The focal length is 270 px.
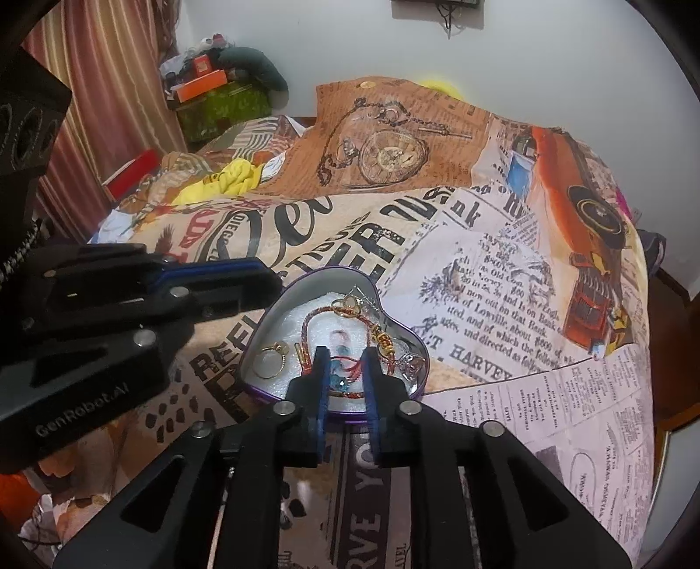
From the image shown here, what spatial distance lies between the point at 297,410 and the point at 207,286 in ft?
0.19

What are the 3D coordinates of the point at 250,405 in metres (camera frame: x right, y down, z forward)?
(-0.055, 0.070, 0.146)

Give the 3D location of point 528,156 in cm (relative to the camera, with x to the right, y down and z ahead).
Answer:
(41.2, -29.2, 43.4)

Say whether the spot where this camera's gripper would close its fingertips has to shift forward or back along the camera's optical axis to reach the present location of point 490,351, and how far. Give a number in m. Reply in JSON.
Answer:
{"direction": "forward", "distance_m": 0.030}

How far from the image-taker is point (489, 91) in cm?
82.9

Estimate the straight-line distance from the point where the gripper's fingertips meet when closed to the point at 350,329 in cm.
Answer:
3.3

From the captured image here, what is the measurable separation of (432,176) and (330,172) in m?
0.19

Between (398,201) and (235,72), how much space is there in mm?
1481

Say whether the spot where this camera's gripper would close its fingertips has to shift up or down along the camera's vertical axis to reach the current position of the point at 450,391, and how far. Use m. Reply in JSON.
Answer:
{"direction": "down", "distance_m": 0.027}

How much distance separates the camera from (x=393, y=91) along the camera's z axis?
457mm

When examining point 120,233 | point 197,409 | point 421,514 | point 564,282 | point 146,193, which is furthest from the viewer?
point 146,193

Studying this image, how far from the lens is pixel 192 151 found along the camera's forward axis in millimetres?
1423

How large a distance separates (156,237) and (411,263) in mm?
304

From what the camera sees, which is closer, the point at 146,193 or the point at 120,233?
the point at 120,233

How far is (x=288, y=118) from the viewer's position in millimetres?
798

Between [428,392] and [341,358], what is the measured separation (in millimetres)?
59

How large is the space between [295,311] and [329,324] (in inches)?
0.94

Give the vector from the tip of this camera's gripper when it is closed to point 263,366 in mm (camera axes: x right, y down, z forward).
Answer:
(-43, 5, 8)

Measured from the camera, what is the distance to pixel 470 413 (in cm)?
13.6

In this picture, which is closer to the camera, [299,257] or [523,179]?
[299,257]

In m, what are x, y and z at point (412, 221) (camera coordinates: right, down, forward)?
(0.063, -0.060, 0.228)

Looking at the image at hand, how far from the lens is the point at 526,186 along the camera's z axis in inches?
14.22

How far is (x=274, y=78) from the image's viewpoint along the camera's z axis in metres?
1.17

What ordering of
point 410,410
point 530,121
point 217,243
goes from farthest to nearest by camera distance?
1. point 530,121
2. point 217,243
3. point 410,410

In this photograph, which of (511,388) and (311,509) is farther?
(511,388)

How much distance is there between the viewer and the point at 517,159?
40.7 cm

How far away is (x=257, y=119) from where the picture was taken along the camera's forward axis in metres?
0.89
